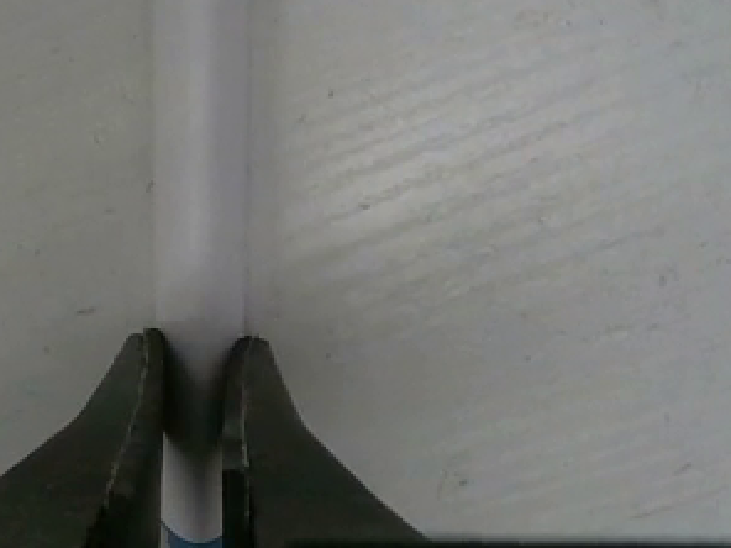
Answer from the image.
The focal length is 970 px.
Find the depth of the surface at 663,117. 149 mm
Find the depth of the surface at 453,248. 150 mm
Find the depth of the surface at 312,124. 140 mm
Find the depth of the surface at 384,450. 160 mm
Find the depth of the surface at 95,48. 132 mm
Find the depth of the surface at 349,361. 154 mm
